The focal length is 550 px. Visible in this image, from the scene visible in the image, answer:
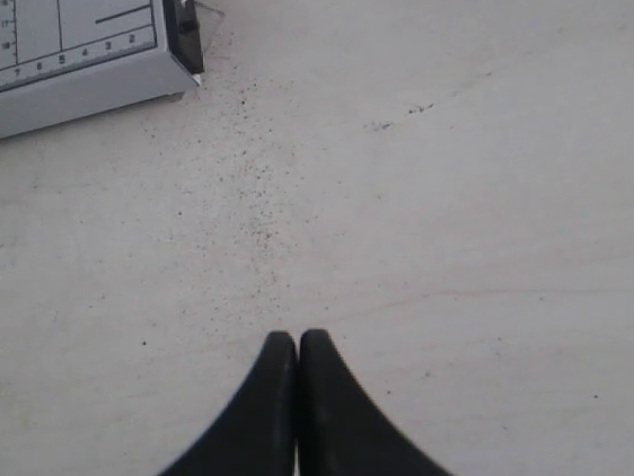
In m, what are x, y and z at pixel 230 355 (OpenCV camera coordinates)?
(-0.034, 0.046, 0.217)

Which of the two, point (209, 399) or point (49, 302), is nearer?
point (209, 399)

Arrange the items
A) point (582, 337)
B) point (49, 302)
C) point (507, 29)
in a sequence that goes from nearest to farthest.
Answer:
point (582, 337)
point (507, 29)
point (49, 302)

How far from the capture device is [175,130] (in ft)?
0.78

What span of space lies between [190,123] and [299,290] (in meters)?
0.09

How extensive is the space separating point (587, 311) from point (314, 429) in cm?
14.4

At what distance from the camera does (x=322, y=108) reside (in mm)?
226

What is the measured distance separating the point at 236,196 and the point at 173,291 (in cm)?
4.6

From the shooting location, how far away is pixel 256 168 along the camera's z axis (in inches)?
8.96

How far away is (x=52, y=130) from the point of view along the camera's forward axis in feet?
0.83

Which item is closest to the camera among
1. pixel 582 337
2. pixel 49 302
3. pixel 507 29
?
pixel 582 337

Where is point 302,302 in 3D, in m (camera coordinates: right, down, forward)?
(-0.005, 0.025, 0.214)

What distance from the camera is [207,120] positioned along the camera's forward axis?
23.6 centimetres

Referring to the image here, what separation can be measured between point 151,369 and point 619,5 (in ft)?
0.74

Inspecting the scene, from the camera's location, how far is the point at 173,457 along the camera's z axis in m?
0.21

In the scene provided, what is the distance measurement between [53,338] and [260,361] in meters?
0.17

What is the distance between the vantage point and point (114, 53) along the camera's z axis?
0.21m

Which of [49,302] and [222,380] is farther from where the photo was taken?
[49,302]

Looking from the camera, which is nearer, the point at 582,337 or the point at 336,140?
the point at 582,337

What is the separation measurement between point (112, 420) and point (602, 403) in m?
0.18

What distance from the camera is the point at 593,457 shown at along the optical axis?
18.6cm

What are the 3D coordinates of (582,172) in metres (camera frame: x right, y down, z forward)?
(0.094, -0.023, 0.201)

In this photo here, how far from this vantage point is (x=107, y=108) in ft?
0.78
